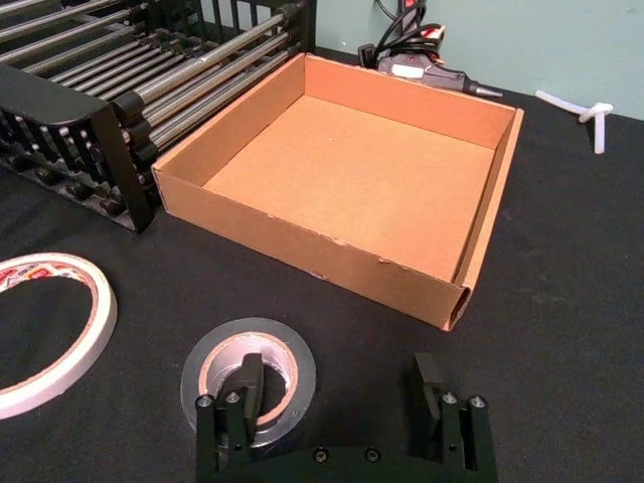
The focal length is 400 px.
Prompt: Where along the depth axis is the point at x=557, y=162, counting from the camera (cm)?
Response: Its depth is about 33.2 cm.

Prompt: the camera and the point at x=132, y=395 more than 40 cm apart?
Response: no

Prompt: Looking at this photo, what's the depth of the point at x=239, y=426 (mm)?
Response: Roughly 147 mm.

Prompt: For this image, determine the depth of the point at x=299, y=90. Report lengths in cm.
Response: It's 37.6 cm away.

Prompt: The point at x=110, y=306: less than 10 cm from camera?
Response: no

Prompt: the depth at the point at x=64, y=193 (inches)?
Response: Roughly 10.9 in.

